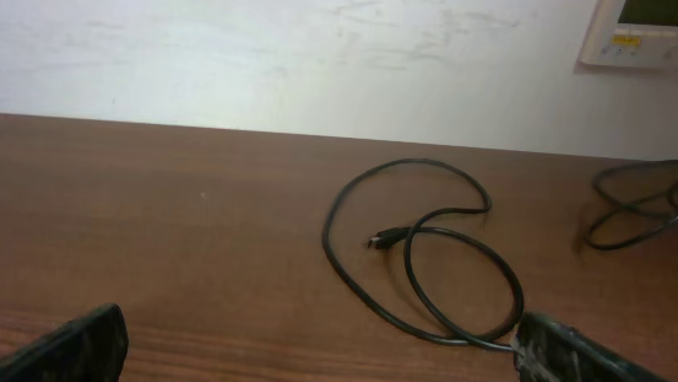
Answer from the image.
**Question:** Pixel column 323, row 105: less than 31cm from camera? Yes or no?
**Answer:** no

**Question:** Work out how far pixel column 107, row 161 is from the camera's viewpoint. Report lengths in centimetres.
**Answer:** I'd say 50.7cm.

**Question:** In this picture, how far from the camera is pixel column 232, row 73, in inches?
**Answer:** Estimated at 22.8in.

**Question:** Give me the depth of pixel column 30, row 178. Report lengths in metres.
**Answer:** It's 0.458m away.

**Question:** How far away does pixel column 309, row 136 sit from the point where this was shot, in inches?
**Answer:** The camera is 24.5in from pixel column 309, row 136.

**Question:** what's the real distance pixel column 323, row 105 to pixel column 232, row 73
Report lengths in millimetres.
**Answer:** roughly 142mm

